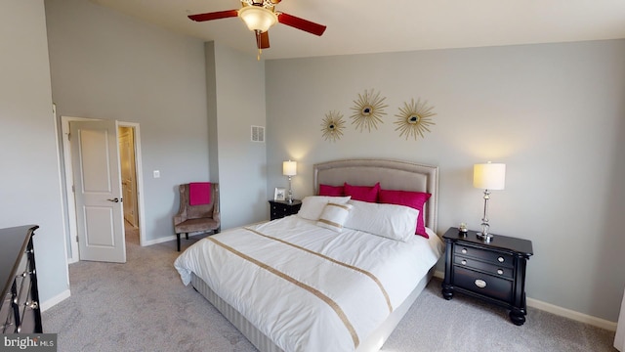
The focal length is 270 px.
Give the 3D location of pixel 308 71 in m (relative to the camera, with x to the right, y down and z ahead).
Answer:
(-0.07, -1.71, 4.39)

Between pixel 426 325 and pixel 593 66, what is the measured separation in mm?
2793

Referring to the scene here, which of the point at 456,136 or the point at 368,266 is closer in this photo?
the point at 368,266

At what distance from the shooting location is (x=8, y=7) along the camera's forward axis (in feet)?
7.27

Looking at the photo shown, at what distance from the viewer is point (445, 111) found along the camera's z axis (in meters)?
3.18

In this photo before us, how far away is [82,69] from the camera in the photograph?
11.7 ft

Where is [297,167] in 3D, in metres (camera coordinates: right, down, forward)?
(-0.27, -0.15, 4.69)

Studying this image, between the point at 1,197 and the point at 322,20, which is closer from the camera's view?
the point at 1,197

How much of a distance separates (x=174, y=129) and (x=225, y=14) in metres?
2.85

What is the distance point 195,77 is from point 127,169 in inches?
99.9

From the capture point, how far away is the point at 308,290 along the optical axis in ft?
5.93

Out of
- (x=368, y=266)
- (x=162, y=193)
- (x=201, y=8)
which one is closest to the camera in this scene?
(x=368, y=266)

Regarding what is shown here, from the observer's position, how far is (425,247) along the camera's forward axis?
9.14 ft

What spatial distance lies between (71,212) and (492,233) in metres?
5.37

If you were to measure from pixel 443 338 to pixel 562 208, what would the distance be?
1720 mm

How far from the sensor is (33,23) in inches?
94.5

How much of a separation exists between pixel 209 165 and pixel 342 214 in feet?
9.38

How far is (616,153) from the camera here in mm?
2336

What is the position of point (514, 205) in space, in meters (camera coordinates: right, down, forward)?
(2.13, 0.31, 2.81)

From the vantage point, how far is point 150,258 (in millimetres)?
3814

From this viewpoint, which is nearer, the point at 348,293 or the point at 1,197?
the point at 348,293

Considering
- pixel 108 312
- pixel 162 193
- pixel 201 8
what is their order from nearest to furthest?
pixel 108 312, pixel 201 8, pixel 162 193

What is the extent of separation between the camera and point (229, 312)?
7.87 ft
